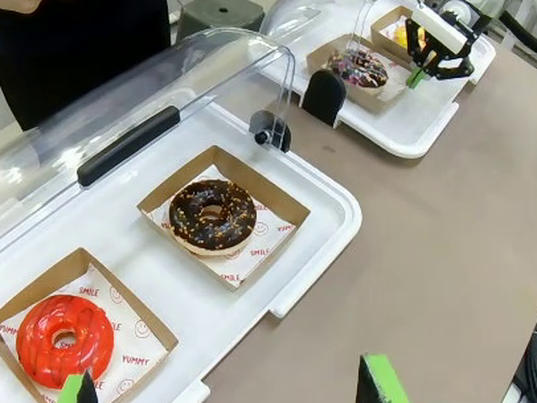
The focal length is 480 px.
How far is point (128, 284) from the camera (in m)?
0.481
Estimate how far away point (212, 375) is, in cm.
44.1
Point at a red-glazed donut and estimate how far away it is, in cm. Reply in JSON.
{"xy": [60, 315], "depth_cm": 42.1}
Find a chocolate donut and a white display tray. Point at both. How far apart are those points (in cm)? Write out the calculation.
Chocolate donut: at (212, 212), depth ≈ 50.5 cm
White display tray: at (209, 317), depth ≈ 46.8 cm
Offset in the image plane ≈ 10.6 cm
Depth offset = 50.5 - 46.8 = 3.7 cm
Distance = sqrt(offset in the image plane^2 + depth offset^2) = sqrt(10.6^2 + 3.7^2) = 11.2 cm
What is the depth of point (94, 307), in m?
0.435
